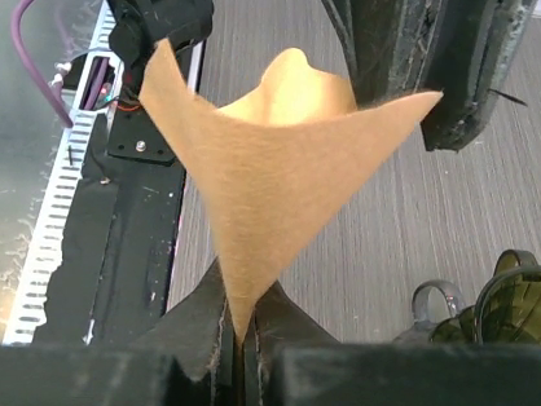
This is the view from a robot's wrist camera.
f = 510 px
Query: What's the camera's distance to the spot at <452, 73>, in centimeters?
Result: 12.5
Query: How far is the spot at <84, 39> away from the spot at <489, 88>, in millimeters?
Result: 557
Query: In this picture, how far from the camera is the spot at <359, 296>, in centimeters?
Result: 48.4
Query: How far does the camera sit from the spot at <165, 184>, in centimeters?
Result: 50.7
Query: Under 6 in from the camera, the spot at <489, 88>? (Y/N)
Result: Y.
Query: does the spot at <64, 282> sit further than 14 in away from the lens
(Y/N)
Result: Y.
